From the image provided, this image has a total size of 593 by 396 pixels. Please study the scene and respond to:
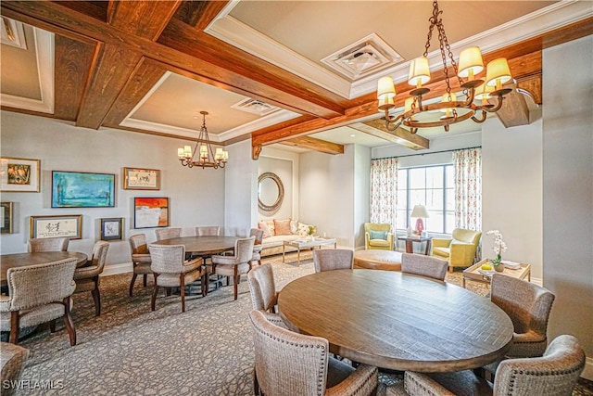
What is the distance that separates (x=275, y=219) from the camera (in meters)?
7.93

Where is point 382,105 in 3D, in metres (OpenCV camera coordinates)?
(0.70, -0.76, 2.19)

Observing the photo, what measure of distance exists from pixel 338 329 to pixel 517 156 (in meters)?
5.09

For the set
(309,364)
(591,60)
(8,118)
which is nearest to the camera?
(309,364)

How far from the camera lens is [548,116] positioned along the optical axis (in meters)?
2.32

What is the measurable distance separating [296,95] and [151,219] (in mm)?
4100

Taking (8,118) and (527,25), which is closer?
(527,25)

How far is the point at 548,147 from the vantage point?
232cm

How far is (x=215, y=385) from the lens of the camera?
2115 millimetres

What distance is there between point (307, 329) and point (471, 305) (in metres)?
1.18

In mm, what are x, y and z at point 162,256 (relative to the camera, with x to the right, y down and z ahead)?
(-1664, 726, 3338)

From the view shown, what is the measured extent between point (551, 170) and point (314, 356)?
2560mm

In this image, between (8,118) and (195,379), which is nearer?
(195,379)

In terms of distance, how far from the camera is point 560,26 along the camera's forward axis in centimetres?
212

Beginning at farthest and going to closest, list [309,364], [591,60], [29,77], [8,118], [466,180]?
1. [466,180]
2. [8,118]
3. [29,77]
4. [591,60]
5. [309,364]

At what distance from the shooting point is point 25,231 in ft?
14.0

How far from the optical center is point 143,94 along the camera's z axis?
343cm

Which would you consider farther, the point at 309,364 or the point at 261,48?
the point at 261,48

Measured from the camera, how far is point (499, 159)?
193 inches

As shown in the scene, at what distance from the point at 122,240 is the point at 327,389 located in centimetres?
529

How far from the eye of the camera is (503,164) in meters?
4.87

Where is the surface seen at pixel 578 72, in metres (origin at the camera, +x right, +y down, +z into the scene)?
(2.32, -1.03, 2.20)

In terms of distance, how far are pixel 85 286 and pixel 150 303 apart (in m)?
0.81
